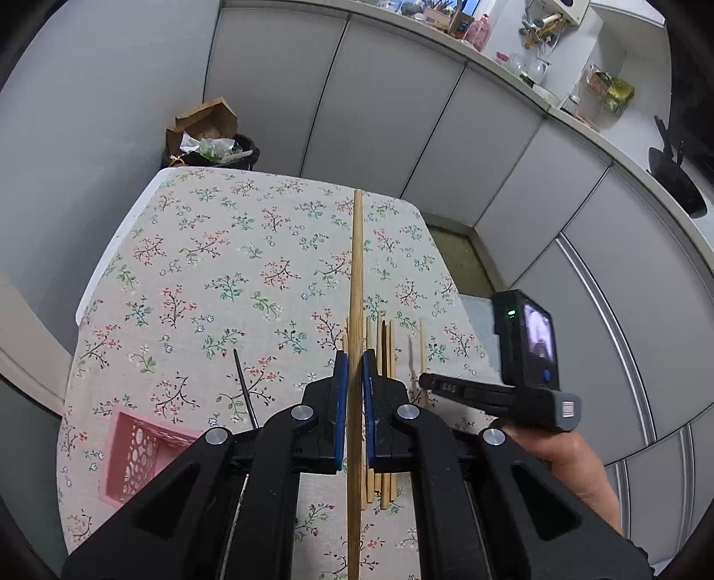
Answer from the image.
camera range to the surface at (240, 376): 26.9 centimeters.
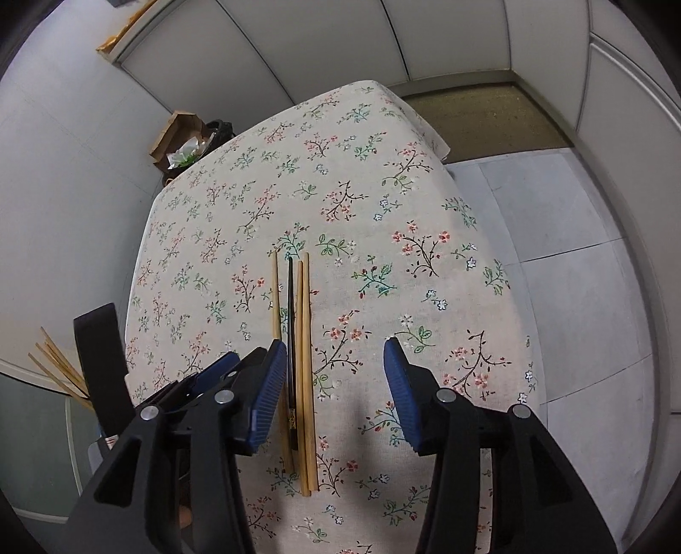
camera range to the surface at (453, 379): 18.0 centimeters.
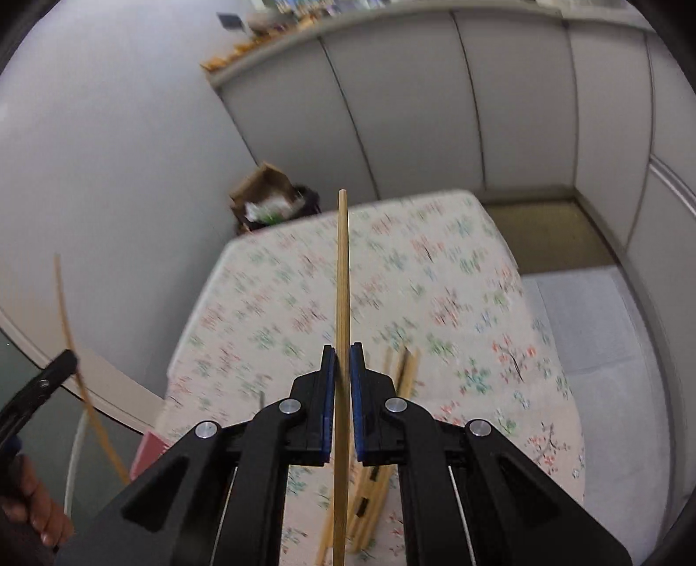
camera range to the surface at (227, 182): 77.6 centimeters.
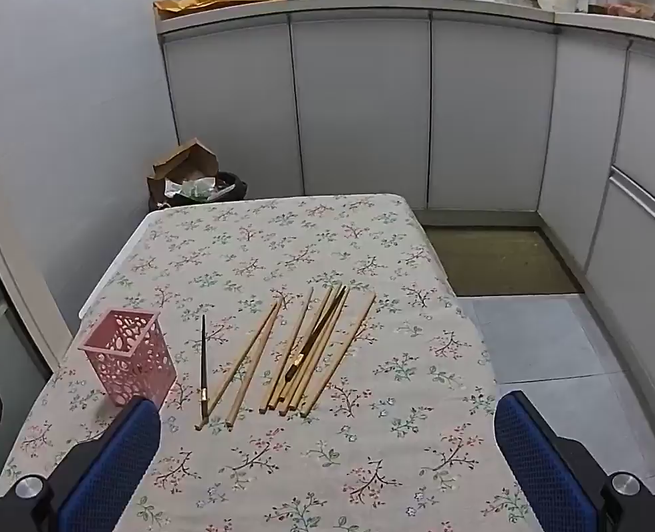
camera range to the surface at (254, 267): 69.4 centimeters.
